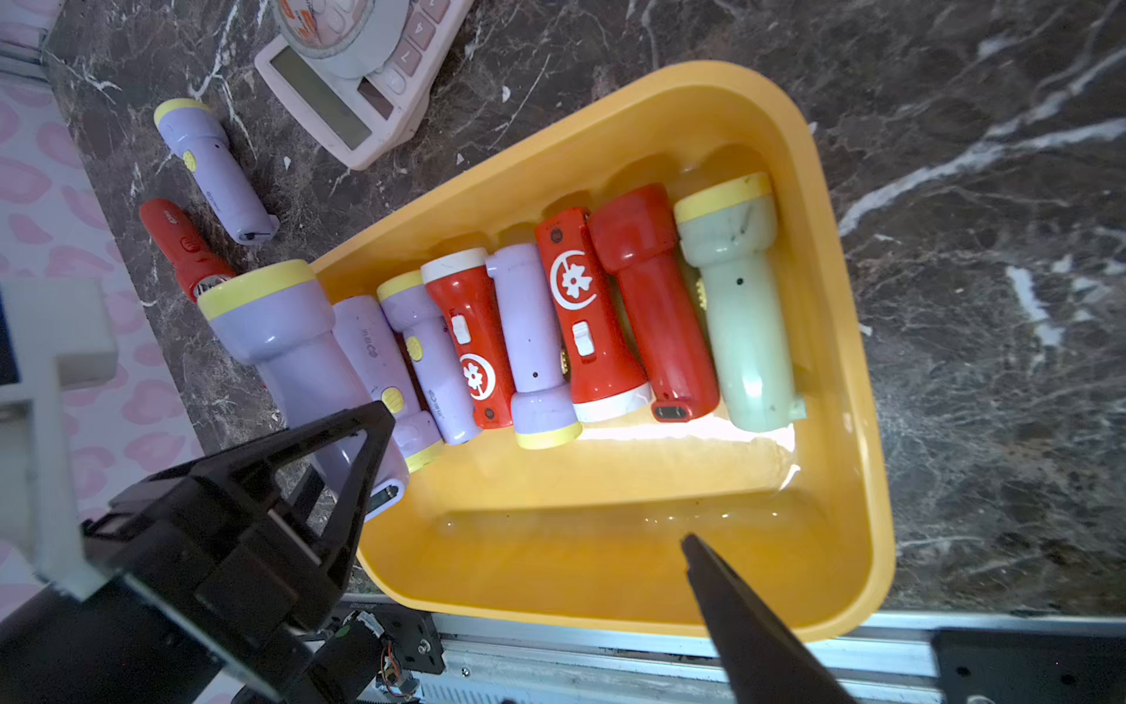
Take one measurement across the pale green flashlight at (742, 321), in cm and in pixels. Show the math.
True size ≈ 11.8 cm
Edge pixels: (720, 184), (761, 431)
Size in pixels = √((761 − 720)² + (431 − 184)²) = 250 px
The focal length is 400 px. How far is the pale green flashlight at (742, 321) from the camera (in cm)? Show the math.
Distance from the camera = focal length × true size / size in pixels = 400 × 11.8 / 250 = 18.9 cm
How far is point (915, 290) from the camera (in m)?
0.21
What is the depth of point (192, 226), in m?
0.42
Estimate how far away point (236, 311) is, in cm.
18.3
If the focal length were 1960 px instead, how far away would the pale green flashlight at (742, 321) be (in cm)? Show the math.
Distance from the camera = focal length × true size / size in pixels = 1960 × 11.8 / 250 = 92.5 cm
